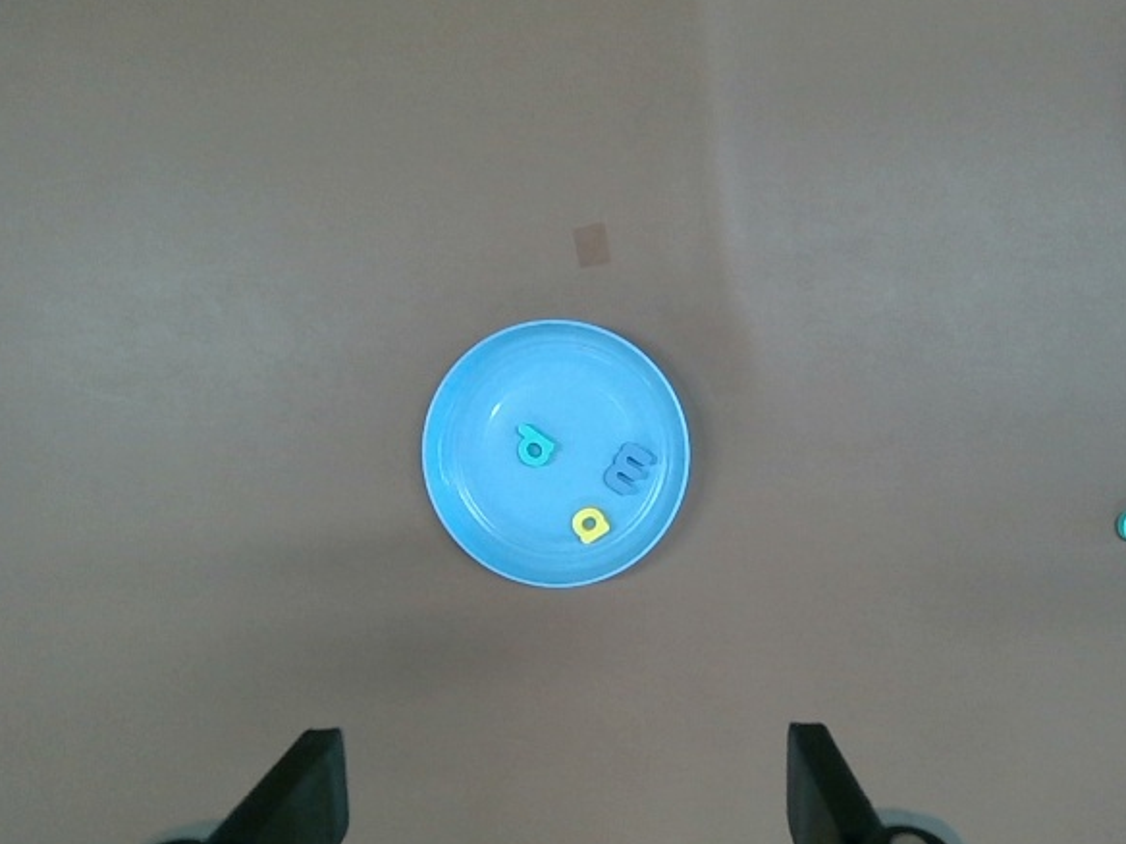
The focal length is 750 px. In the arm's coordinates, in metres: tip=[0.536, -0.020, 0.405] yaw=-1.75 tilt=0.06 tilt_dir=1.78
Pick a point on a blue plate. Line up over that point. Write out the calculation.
Blue plate: pixel (479, 507)
Where the gripper would land: (632, 481)
Gap right in the image: about -0.117 m
Gap up in the image: about -0.019 m
Image right, in the arm's axes = (cos(yaw), sin(yaw)) = (cos(-1.75), sin(-1.75)) = (-0.178, -0.984)
Image up, in the arm's axes = (-sin(yaw), cos(yaw)) = (0.984, -0.178)
Move = gap right * image right + gap up * image up = -0.117 * (-0.178, -0.984) + (-0.019) * (0.984, -0.178) = (0.002, 0.119) m
Target = tip + move = (0.536, -0.020) + (0.002, 0.119) = (0.538, 0.099) m
Length of the move = sqrt(0.002^2 + 0.119^2) = 0.119 m
Lined up before moving (within 0.02 m)? 0.119 >= 0.02, so no
